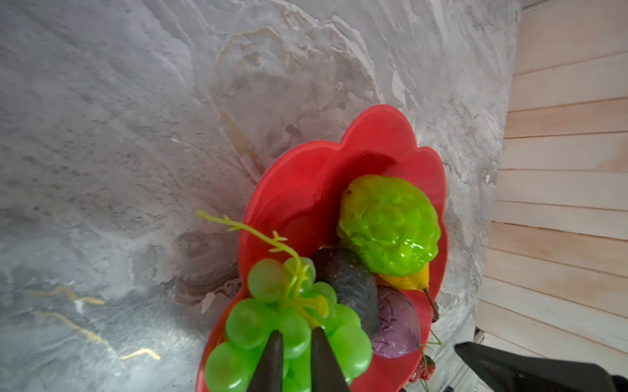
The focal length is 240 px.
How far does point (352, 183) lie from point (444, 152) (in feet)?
0.76

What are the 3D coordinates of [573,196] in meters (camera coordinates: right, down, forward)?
(0.526, 0.002, 0.528)

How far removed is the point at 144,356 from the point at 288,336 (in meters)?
0.09

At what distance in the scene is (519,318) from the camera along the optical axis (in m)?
0.61

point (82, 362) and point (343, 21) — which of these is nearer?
point (82, 362)

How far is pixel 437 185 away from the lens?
22.7 centimetres

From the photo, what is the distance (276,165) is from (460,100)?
36.3cm

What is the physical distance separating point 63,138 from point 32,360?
94 mm

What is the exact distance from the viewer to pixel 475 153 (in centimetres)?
43.6

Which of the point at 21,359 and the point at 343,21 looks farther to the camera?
the point at 343,21

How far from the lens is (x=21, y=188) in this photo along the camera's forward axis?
0.293 ft

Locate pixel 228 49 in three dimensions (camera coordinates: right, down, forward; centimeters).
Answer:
(-5.1, -8.0, 13.9)

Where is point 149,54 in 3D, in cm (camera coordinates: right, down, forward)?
(-8.1, -6.5, 11.4)

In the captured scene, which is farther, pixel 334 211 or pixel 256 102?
pixel 334 211

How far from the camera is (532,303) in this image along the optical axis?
0.59 meters

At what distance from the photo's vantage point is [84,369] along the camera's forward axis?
4.24 inches

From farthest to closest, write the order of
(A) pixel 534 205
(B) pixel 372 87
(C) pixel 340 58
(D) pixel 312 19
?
(A) pixel 534 205 → (B) pixel 372 87 → (C) pixel 340 58 → (D) pixel 312 19

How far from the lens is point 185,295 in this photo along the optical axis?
0.14m

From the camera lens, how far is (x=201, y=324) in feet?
0.48

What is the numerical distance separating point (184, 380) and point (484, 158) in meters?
0.54

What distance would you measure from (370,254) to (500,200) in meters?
0.60

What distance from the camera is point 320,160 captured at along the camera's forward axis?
14.1 cm

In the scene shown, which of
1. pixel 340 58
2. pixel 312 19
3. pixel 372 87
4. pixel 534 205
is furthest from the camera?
pixel 534 205
